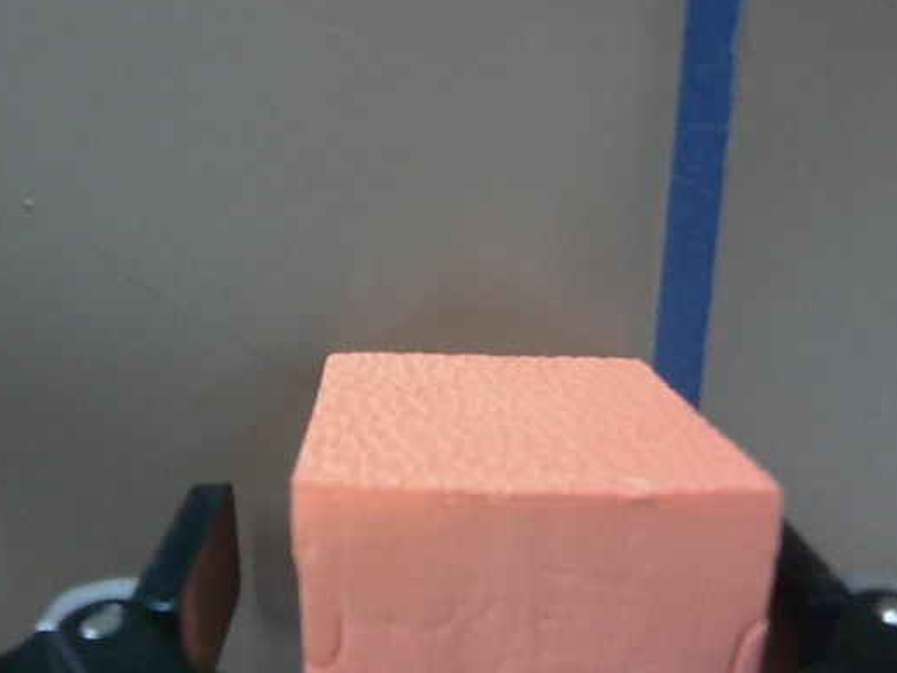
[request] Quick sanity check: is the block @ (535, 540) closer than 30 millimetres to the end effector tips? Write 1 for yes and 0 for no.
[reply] 0
